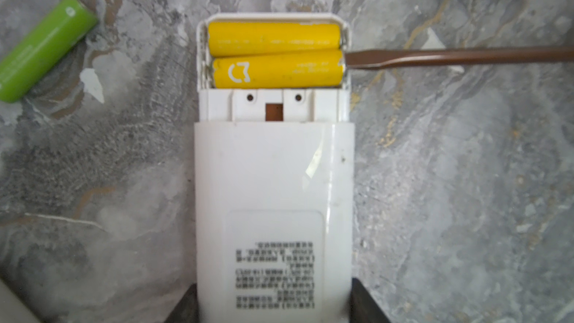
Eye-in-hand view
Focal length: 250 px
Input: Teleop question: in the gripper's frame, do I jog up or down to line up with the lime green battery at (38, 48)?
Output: The gripper should go up.
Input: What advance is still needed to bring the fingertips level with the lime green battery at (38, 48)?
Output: Estimated 0.029 m.
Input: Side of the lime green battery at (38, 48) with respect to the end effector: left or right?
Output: Hmm, left.
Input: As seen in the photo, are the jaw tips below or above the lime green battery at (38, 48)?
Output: In the photo, the jaw tips are below the lime green battery at (38, 48).
